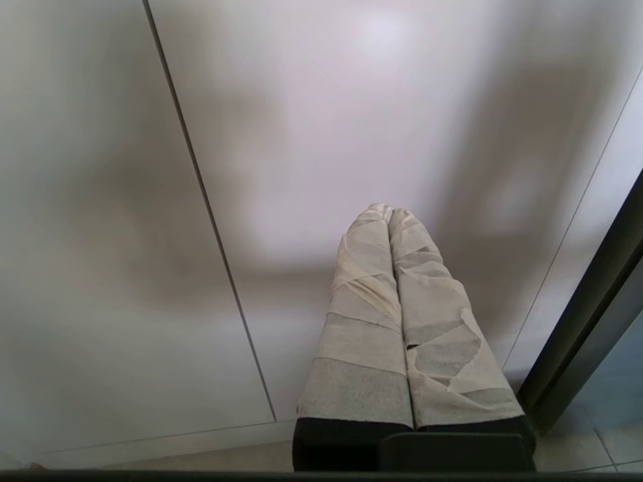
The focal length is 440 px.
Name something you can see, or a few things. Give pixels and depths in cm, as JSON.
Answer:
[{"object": "beige cabinet door", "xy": [322, 133], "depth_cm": 43.3}]

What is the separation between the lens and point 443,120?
0.440 metres

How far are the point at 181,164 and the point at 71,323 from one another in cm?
30.1

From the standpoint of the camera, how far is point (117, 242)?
1.634ft

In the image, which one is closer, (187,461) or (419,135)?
(419,135)

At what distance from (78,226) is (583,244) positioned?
2.131ft

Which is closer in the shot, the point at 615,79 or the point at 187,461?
the point at 615,79

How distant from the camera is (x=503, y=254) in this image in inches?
23.67

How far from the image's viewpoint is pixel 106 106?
38.9 centimetres

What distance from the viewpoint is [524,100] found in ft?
1.426

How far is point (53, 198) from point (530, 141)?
0.500 m

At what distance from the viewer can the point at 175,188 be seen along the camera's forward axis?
457 millimetres

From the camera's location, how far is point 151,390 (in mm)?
739

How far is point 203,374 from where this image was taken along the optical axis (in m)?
0.724

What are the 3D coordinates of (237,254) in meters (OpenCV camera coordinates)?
(-0.101, 0.017, 0.536)

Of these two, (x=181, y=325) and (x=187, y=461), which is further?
(x=187, y=461)

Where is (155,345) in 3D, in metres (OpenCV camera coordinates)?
(-0.239, 0.151, 0.646)

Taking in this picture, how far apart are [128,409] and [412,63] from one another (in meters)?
0.728
